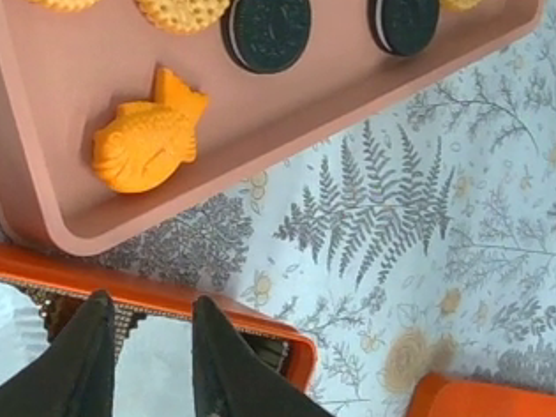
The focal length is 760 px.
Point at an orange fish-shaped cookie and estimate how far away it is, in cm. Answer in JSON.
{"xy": [149, 142], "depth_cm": 30.5}
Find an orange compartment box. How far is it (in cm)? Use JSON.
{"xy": [466, 412], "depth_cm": 55.3}
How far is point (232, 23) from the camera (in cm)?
32.9
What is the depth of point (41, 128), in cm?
29.4
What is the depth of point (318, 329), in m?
0.448
